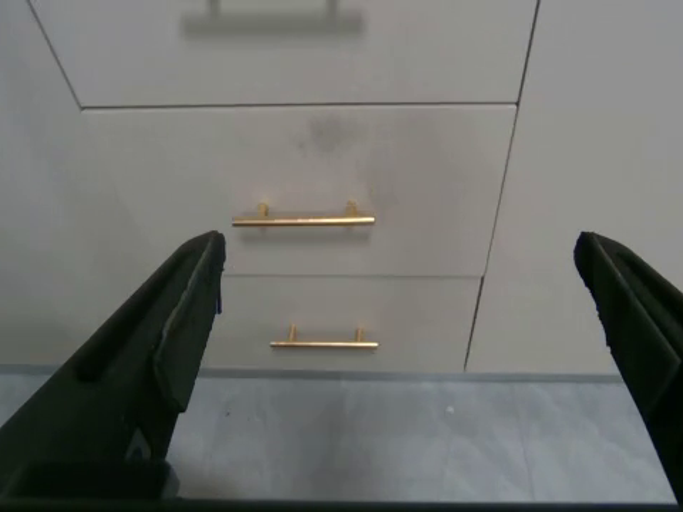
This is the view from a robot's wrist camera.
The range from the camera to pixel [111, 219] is 56.7 cm.
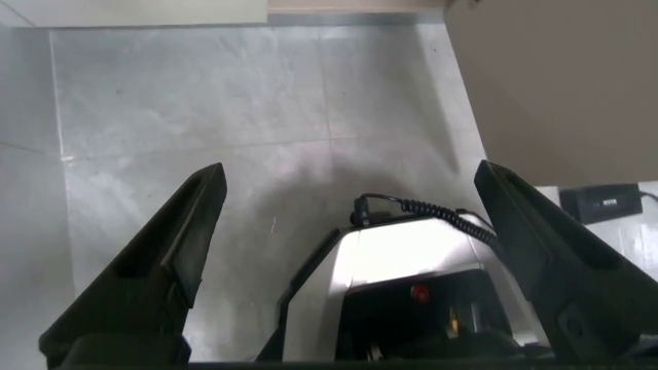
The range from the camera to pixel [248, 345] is 75.7 cm.
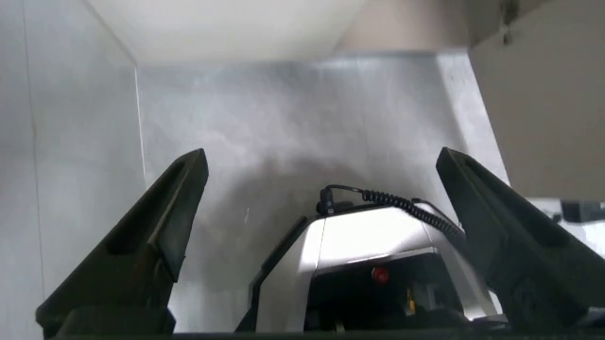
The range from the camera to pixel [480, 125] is 91.8 cm.
